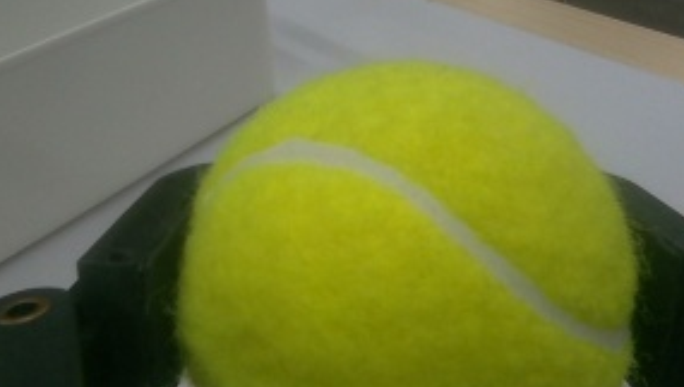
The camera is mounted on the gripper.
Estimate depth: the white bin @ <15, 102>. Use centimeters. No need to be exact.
Around 21cm.
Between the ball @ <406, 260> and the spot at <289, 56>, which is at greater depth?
The spot at <289, 56>, I'd say.
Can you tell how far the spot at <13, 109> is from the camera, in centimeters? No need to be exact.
Maybe 22cm.
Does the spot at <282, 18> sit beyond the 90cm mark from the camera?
Nope
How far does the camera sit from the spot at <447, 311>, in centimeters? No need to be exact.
The camera is 5cm from the spot at <447, 311>.
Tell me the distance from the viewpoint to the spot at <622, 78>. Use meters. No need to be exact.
I'd say 0.34m.
